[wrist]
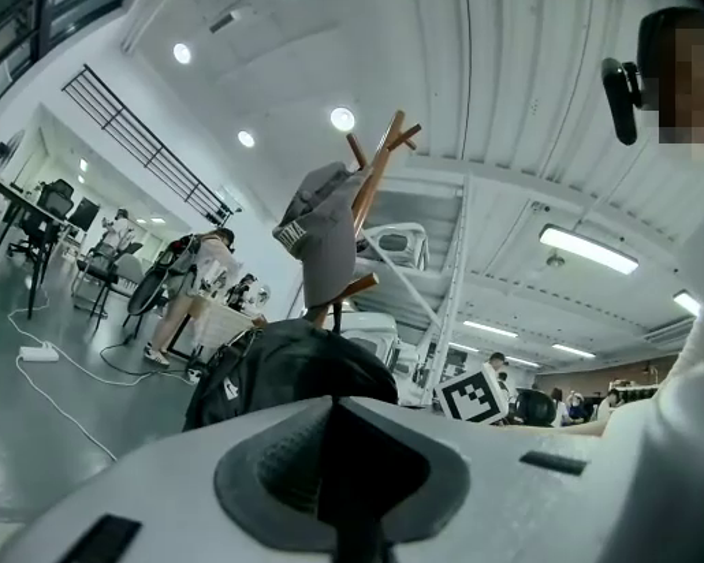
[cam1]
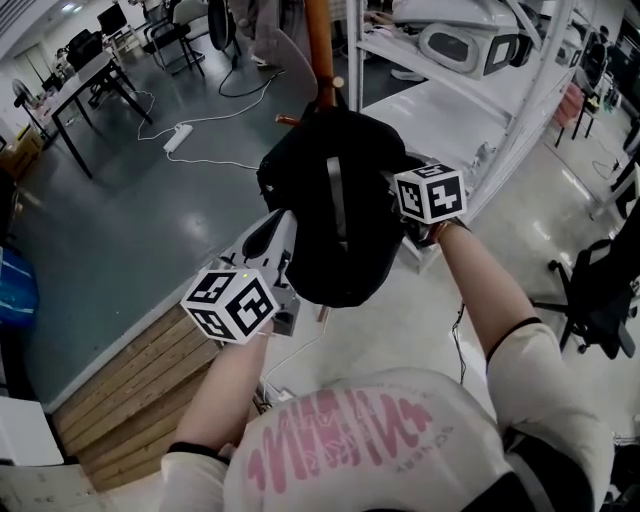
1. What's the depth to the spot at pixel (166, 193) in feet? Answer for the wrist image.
11.9 ft.
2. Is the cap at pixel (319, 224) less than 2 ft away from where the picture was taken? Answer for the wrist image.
Yep.
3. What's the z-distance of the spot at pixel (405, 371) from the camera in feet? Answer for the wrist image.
5.0 ft.
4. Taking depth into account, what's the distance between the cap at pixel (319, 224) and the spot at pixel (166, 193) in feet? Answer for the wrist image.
19.2 ft.
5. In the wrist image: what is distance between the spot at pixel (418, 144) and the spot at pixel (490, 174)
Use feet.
2.2 ft.
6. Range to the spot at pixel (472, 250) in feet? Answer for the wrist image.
8.8 ft.
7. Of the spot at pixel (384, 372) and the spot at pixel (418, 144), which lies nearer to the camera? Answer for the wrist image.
The spot at pixel (384, 372).
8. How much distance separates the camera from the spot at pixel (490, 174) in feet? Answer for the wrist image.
4.9 ft.
